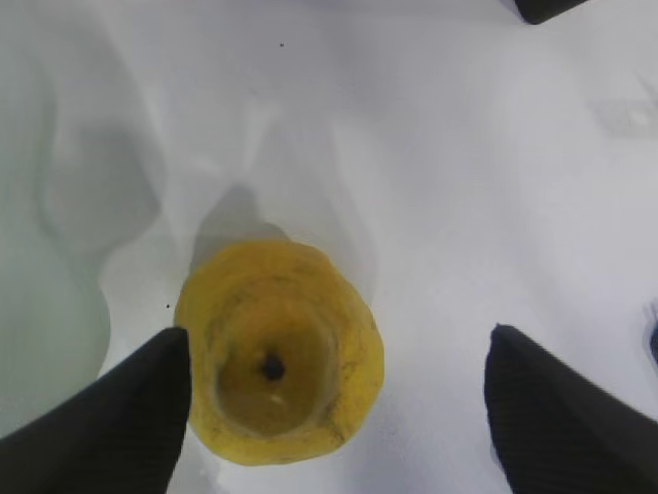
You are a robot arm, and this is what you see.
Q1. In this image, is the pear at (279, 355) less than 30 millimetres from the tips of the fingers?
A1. yes

